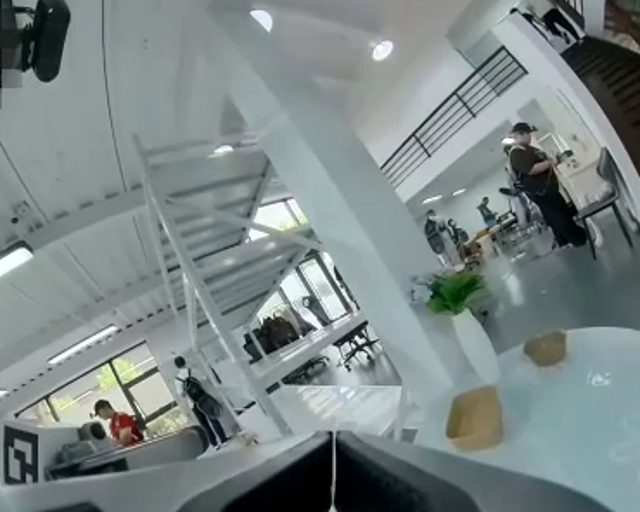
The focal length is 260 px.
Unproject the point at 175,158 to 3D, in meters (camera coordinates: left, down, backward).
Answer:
(0.558, -0.393, -0.944)

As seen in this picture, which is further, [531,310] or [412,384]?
[531,310]

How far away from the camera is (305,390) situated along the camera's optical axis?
183.5 cm

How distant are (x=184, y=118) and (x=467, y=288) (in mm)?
2160

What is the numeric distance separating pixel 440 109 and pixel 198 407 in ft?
23.237

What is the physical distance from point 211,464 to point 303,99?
1.075 m

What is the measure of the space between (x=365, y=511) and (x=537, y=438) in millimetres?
505

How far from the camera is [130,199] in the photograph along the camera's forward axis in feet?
6.584

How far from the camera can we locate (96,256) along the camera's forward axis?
237.9 cm

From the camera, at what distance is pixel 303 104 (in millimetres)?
905

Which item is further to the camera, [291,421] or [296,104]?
[291,421]

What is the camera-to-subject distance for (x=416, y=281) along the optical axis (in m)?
0.637

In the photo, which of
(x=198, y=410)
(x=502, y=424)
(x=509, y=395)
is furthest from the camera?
(x=198, y=410)

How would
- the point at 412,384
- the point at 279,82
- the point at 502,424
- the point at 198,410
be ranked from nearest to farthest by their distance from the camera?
1. the point at 502,424
2. the point at 412,384
3. the point at 279,82
4. the point at 198,410

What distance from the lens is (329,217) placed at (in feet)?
2.802

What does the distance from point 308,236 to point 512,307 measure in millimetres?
2210

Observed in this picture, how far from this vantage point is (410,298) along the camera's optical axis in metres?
0.642

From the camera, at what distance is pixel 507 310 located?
209.6 centimetres

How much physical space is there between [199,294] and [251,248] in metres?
0.301

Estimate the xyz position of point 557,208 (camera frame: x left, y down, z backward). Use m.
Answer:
(-2.605, -0.628, -2.294)

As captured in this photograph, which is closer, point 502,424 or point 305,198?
point 502,424

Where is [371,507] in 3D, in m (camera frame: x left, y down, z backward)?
(-0.017, 0.085, -0.063)

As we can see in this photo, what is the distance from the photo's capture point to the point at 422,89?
4993 mm
